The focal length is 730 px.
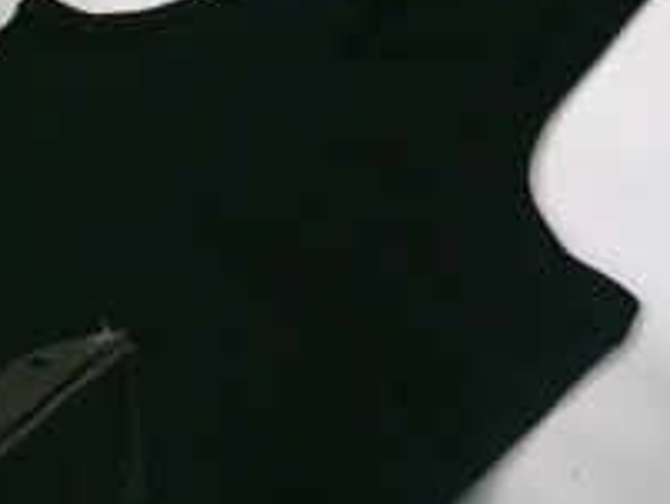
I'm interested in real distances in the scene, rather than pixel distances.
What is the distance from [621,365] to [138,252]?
0.184m

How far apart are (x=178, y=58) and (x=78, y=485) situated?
325 millimetres

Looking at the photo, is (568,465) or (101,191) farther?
(101,191)

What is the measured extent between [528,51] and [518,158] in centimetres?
6.8

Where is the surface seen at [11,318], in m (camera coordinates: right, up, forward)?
(-0.119, -0.025, 0.284)

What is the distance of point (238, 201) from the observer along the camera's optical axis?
0.296m

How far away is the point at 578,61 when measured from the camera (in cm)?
30.6

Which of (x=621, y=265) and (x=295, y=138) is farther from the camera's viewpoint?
(x=295, y=138)

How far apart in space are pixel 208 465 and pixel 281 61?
203mm

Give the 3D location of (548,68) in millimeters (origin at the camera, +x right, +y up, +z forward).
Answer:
(92, 78, 307)

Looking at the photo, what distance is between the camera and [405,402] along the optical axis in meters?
0.220

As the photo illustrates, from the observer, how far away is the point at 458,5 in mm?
352

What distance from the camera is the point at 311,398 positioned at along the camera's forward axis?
0.229 m

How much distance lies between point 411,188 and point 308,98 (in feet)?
0.260

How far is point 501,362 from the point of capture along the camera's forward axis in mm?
221

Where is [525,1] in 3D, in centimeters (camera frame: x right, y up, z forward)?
(9.0, 11.7, 34.0)

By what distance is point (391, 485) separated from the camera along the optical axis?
204 mm

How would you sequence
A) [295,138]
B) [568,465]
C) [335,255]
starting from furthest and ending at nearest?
[295,138], [335,255], [568,465]

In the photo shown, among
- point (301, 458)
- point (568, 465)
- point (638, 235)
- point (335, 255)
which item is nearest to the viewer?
point (568, 465)

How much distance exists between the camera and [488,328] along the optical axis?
0.230 m

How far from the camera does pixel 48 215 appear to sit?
319 millimetres

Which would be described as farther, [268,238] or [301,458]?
[268,238]
